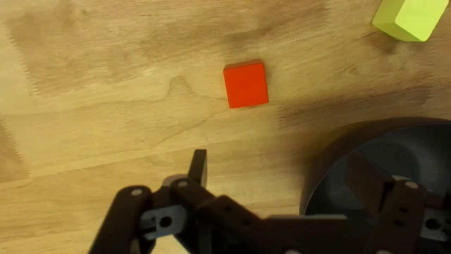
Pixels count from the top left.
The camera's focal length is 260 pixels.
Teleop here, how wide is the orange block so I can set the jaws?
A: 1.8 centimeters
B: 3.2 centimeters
B
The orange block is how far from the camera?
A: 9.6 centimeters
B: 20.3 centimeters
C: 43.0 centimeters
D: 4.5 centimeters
B
